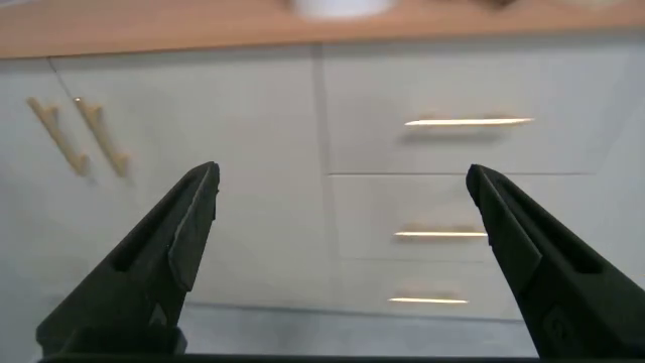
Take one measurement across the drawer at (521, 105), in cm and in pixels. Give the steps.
Real size ≈ 42.7 cm
Edges: (328, 105), (634, 105)
Size in pixels = 634 - 328 = 306 px
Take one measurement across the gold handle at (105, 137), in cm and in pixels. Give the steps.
Real size ≈ 12.8 cm
Edges: (87, 105), (125, 171)
Size in pixels = √((125 - 87)² + (171 - 105)²) = 76 px
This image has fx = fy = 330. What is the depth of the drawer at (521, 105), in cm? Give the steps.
Distance from the camera = focal length · real size / size in pixels = 330 · 42.7 / 306 = 46.0 cm
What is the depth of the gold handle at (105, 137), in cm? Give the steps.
Distance from the camera = focal length · real size / size in pixels = 330 · 12.8 / 76 = 55.6 cm
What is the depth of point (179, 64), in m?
0.463
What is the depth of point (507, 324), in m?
0.883
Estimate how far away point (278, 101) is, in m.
0.484
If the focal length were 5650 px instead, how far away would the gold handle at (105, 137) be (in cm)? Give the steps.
Distance from the camera = focal length · real size / size in pixels = 5650 · 12.8 / 76 = 951.6 cm
